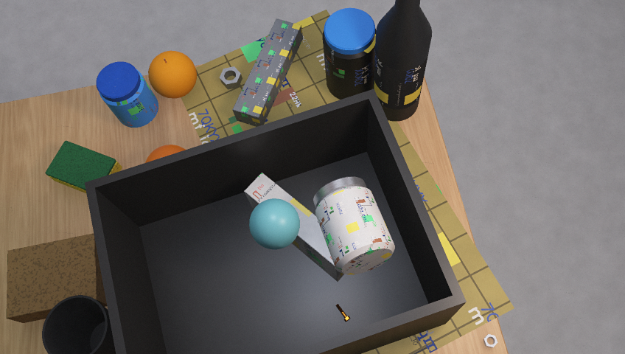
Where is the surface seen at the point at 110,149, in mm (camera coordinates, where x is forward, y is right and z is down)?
(964, -335, -46)

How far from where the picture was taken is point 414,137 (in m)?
0.934

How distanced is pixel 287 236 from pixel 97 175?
36.1 cm

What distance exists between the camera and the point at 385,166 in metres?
0.809

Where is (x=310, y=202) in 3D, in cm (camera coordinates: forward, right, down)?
(90.0, -0.3, 3.9)

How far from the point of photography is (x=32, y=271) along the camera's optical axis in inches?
33.19

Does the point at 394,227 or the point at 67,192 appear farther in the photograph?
the point at 67,192

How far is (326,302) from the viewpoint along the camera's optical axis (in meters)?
0.840

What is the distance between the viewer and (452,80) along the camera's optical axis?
2.013 meters

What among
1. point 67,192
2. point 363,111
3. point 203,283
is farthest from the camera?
point 67,192

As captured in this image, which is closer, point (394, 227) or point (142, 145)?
point (394, 227)

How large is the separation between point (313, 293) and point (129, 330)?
0.266m

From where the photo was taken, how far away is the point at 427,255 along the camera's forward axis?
2.391 feet

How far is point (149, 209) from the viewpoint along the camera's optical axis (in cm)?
86.1

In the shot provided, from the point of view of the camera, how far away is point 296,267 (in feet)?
2.830

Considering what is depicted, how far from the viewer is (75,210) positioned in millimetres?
926

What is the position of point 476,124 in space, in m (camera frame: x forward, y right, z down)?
(1.943, 0.549, -0.176)

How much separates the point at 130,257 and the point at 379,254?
0.347 m

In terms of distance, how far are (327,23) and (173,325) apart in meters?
0.494

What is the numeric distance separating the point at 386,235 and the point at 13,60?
1969 millimetres

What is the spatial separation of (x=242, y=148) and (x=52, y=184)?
37.1cm

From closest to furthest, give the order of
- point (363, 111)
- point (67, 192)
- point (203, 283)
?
point (363, 111) < point (203, 283) < point (67, 192)
